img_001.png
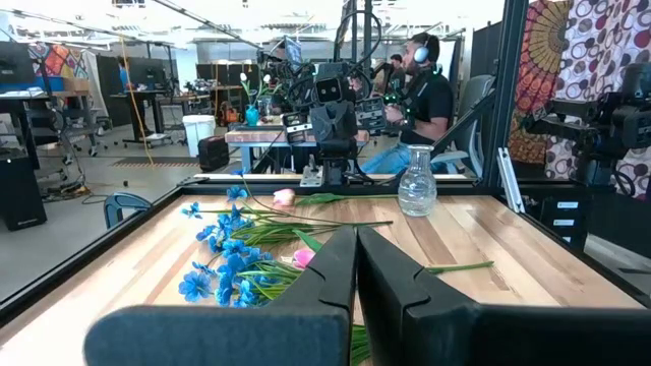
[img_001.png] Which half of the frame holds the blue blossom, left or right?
Left.
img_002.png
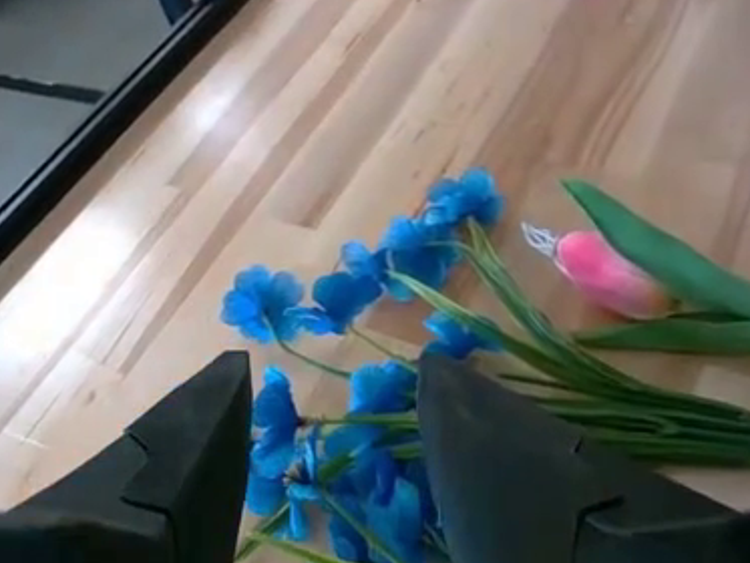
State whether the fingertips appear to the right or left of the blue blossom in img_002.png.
Right.
